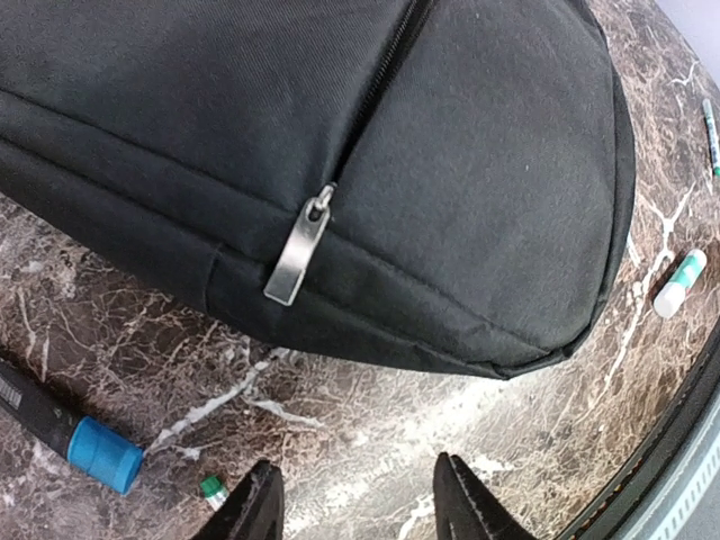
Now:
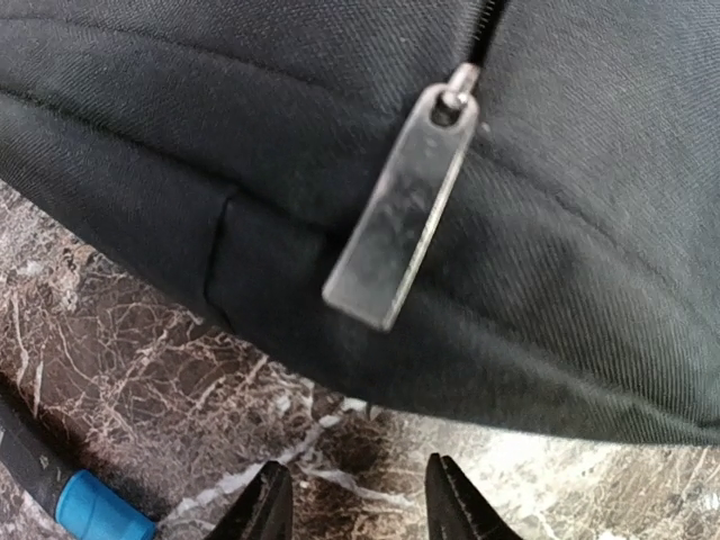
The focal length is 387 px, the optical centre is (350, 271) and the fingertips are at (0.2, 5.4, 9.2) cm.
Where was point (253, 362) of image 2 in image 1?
[208, 327]
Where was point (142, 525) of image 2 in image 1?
[133, 454]
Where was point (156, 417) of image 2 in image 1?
[141, 371]
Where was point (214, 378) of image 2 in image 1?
[181, 339]
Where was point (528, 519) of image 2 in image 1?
[412, 440]
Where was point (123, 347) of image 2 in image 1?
[113, 321]
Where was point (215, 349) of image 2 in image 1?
[181, 319]
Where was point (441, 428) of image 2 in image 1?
[339, 369]
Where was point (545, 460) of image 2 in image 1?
[420, 395]
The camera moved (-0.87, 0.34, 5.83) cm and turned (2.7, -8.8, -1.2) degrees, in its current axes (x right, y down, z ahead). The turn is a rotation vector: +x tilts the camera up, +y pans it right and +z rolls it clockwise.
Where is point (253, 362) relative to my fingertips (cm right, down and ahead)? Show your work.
Match in image 1: (208, 327)
Lens distortion: too large to triangulate
Depth ≈ 12.1 cm
Right of the camera ≈ -3.1 cm
Down from the camera ≈ 3.0 cm
From the fingertips = (right, down, depth) - fingertips = (-3.1, 3.0, 12.1) - (0.2, 5.4, 9.2) = (-3.3, -2.4, 2.9) cm
Between the fingers? no
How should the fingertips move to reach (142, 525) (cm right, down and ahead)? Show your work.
Match in image 1: (133, 454)
Lens distortion: too large to triangulate
Depth ≈ 9.6 cm
Right of the camera ≈ -6.9 cm
Down from the camera ≈ 8.4 cm
From the fingertips = (right, down, depth) - fingertips = (-6.9, 8.4, 9.6) - (0.2, 5.4, 9.2) = (-7.1, 3.0, 0.4) cm
Between the fingers? no
